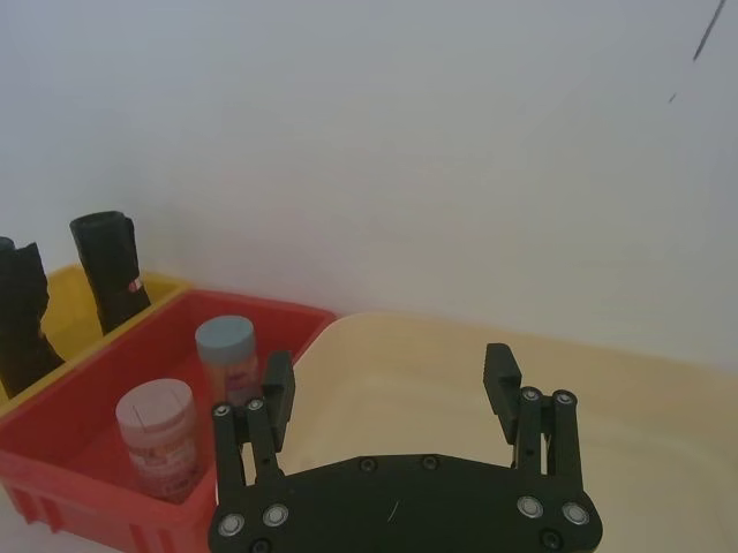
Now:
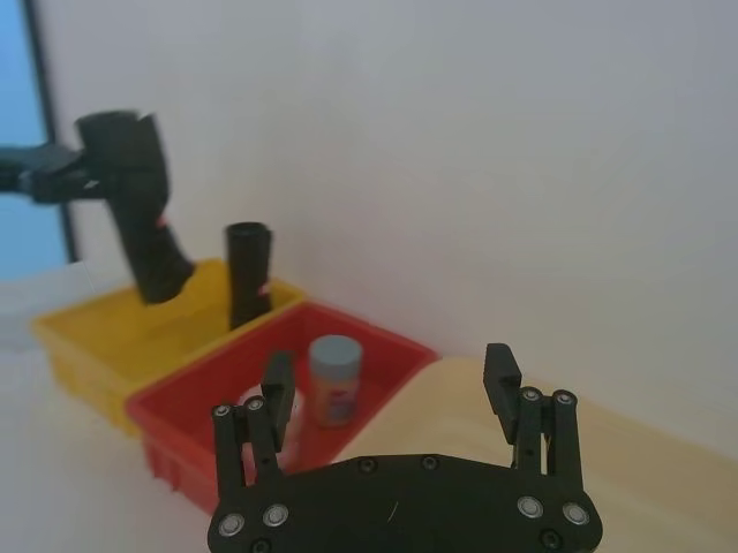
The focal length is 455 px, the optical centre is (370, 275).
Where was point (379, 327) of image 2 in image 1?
[271, 300]
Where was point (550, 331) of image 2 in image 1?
[439, 267]
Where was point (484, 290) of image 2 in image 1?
[369, 240]
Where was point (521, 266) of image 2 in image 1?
[400, 208]
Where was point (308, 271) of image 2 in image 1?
[184, 256]
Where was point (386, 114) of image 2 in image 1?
[231, 67]
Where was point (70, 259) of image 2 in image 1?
out of view
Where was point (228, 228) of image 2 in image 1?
[77, 223]
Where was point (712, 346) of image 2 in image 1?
[581, 250]
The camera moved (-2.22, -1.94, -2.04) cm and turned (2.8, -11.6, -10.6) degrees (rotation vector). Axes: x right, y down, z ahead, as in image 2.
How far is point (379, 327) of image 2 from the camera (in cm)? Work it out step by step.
Match in image 1: (271, 300)
Lens distortion: small
With the camera's turn undone = (271, 300) rotated by (-2.8, 11.6, 10.6) degrees = (359, 312)
Parallax in x = 359 - 379 = -20 px
Pixels from centre = 359 - 370 = -11 px
Depth = (focal length × move right - pixels from centre × move ahead) / parallax = (455 × (-2.22) - (-11) × (-2.04)) / (-20) = (-1010.1 - 22.44) / (-20) = -1032.54 / (-20) = 51.6 cm
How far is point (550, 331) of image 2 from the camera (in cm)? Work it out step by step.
Match in image 1: (439, 267)
Lens distortion: small
With the camera's turn undone = (439, 267) rotated by (-2.8, 11.6, 10.6) degrees = (535, 312)
Parallax in y = 312 - 331 = -19 px
Pixels from centre = 312 - 275 = 37 px
Depth = (focal length × move down - pixels from centre × move ahead) / parallax = (455 × (-1.94) - 37 × (-2.04)) / (-19) = (-882.7 - (-75.48)) / (-19) = -807.22 / (-19) = 42.5 cm
